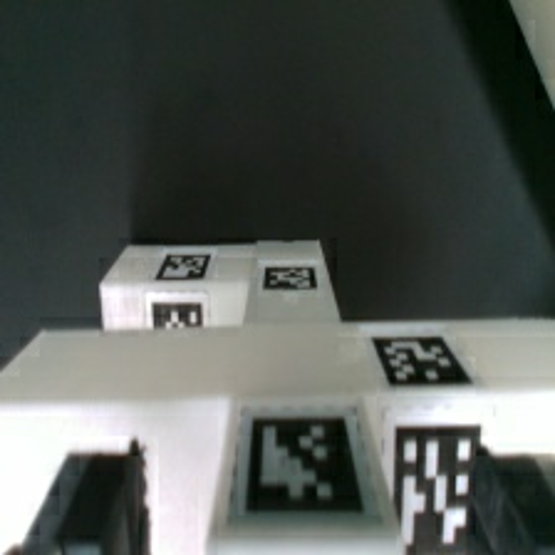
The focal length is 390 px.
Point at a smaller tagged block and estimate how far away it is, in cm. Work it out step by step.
Location: (219, 286)
Edge pixels: (100, 287), (249, 287)
Size in pixels = 249 − 100 = 149 px
True size ≈ 4.9 cm
Depth = focal length × true size / size in pixels = 390 × 4.9 / 149 = 12.8 cm
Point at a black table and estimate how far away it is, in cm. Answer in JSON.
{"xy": [273, 125], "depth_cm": 17.6}
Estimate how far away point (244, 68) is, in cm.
17.3
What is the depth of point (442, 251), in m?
0.18
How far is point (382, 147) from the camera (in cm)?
17.7
